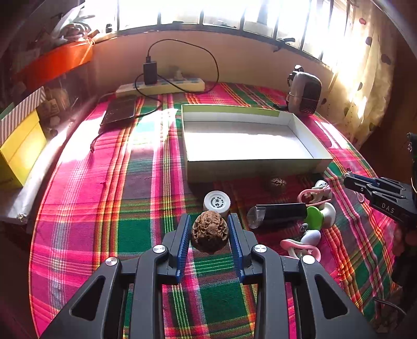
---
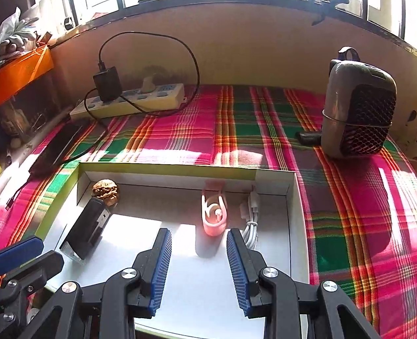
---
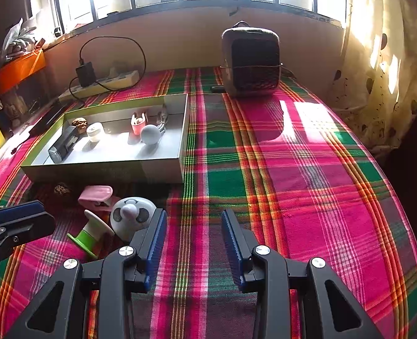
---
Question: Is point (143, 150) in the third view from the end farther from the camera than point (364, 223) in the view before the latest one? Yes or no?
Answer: Yes.

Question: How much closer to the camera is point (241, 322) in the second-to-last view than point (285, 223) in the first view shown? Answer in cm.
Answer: 3.4 centimeters.

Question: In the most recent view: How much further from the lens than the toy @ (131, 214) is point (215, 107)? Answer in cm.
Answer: 16.7 centimeters.

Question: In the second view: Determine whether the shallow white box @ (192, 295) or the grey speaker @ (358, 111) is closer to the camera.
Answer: The shallow white box.

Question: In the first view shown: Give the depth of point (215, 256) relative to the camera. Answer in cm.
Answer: 14.0 centimeters.

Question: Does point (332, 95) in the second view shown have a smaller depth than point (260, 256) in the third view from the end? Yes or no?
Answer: No.

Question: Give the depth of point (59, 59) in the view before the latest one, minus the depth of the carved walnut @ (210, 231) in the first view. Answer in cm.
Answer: 29.0 centimeters.

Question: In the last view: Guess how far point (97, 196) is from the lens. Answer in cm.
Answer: 15.3 centimeters.

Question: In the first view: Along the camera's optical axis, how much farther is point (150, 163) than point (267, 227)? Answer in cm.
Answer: 4.6 centimeters.

